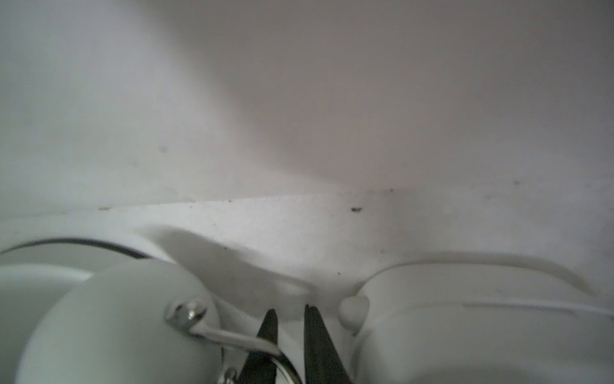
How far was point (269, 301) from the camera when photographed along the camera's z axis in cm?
11.0

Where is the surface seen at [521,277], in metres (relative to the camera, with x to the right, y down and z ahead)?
(0.096, 0.033, 0.092)

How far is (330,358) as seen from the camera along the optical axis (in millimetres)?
66

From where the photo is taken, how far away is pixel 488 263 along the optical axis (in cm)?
9.9

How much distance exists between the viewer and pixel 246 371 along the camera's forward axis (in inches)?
2.49

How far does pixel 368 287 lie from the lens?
0.102 metres

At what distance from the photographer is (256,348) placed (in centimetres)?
7.0

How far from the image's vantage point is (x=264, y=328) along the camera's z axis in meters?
0.080

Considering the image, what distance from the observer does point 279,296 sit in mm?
109

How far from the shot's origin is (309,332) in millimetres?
77
